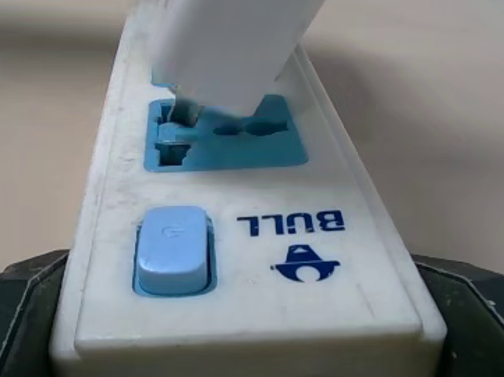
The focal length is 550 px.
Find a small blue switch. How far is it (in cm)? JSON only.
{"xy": [174, 234], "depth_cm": 8.4}
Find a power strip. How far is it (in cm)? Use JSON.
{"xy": [242, 299], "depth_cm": 7.7}
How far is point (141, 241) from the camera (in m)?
0.082
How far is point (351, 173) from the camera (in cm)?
10.2
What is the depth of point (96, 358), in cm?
7.1
